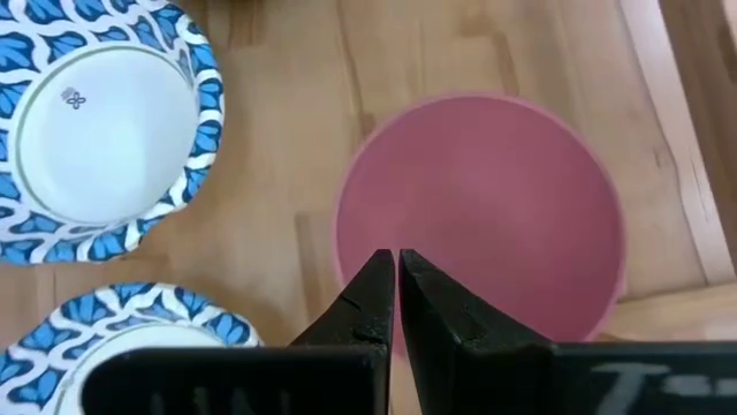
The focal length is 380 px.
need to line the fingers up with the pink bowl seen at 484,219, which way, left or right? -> right
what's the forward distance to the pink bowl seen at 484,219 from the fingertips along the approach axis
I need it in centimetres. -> 13.7 cm
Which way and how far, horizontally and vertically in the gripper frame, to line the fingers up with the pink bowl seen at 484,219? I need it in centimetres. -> 6.7 cm to the right, 3.9 cm down
